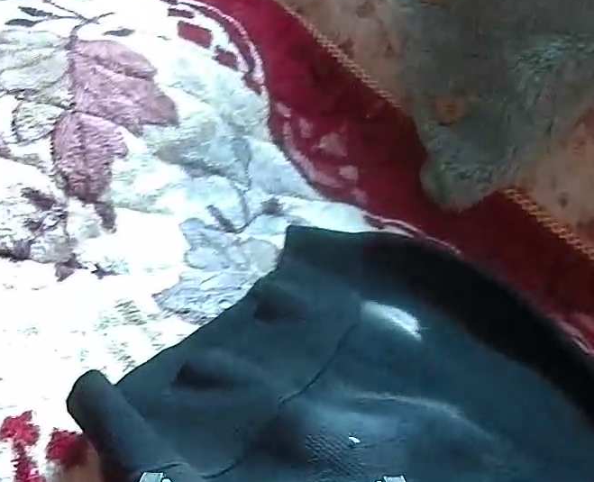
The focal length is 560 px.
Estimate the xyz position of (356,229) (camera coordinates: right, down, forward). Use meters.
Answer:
(0.046, -0.010, 0.429)

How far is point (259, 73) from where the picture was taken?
18.36 inches

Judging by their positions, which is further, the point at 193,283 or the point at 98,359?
the point at 193,283

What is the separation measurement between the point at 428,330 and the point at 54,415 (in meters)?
0.206

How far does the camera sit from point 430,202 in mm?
470

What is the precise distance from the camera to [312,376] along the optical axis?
0.248 meters

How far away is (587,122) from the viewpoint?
45.2 centimetres

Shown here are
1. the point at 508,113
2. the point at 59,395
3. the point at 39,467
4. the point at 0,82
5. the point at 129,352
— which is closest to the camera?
the point at 39,467

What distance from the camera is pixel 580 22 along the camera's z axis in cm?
41.4

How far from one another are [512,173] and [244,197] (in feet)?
0.746

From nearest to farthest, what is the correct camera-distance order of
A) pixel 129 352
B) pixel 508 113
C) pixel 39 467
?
pixel 39 467
pixel 129 352
pixel 508 113

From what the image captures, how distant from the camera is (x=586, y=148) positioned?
0.451 metres

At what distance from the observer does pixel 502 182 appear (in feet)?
1.492

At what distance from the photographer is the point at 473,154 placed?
1.489 ft

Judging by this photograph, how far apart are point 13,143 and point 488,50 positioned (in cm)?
38.6

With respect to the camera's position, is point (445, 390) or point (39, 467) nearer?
point (39, 467)

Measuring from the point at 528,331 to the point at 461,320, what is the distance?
1.64 inches

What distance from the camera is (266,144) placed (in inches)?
17.70

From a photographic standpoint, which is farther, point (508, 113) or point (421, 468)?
point (508, 113)

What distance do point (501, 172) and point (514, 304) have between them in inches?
6.87

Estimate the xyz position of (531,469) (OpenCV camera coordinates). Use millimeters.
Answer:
(112, 102, 227)

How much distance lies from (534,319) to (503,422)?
0.258ft

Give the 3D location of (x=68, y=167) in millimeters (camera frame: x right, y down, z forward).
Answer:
(-136, -49, 316)
